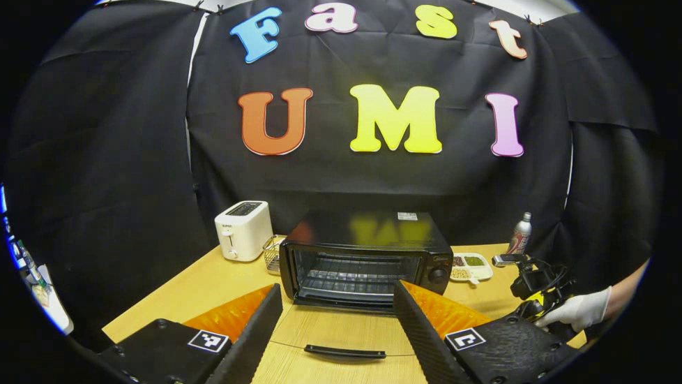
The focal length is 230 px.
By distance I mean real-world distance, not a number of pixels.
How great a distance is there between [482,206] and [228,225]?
0.91 metres

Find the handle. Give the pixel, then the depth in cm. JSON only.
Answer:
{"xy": [345, 352], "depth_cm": 28.9}

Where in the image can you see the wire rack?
(350, 276)

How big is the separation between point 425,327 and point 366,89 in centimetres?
83.1

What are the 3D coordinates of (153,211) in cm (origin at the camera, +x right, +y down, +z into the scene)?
(-73.6, 8.4, 63.8)

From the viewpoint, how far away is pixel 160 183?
0.67 m

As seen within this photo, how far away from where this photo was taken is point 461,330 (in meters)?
0.07

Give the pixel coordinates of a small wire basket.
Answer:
[273, 255]

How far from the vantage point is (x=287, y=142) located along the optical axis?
0.81 meters

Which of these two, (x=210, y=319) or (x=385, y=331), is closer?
(x=210, y=319)

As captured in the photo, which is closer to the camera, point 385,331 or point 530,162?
point 385,331

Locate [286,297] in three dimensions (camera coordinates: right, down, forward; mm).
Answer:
(-132, 292, 476)

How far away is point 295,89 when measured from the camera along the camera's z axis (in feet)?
2.49

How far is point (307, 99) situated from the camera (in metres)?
0.77

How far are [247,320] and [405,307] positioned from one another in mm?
92

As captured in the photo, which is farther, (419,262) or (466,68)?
(466,68)

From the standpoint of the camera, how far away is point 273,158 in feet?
2.69

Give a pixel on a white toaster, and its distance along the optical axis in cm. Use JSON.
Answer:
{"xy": [243, 229], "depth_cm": 58.7}

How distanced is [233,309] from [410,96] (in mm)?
857

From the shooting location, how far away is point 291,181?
2.736 feet

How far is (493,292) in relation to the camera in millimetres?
421
